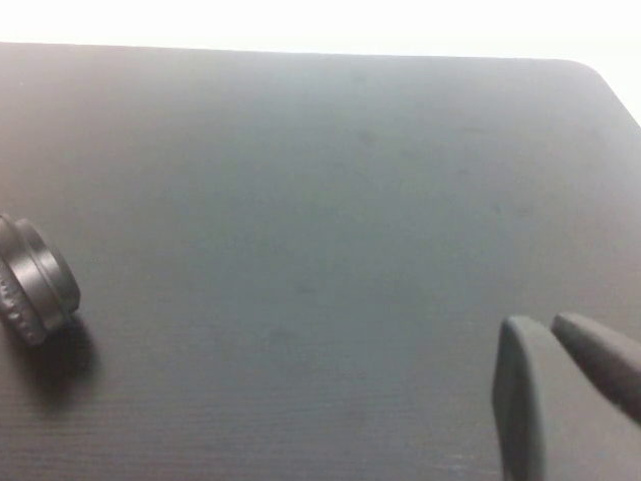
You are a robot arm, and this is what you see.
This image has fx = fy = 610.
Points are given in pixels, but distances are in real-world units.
Query: How far is the spot at (x=551, y=308) from the spot at (x=483, y=363)?
Result: Around 5.7 centimetres, point to point.
Query: So how far away from us is the spot at (x=375, y=46) in this picture?
Result: 55.8 centimetres or so.
Query: the spot at (x=551, y=308) vs the spot at (x=24, y=282), which is further away
Result: Farther: the spot at (x=551, y=308)
Query: Guess how far the spot at (x=483, y=363) is from the lens.
Result: Somewhere near 28.5 centimetres.
Query: From the camera, how far is the spot at (x=640, y=320)?
Result: 31.5 centimetres.
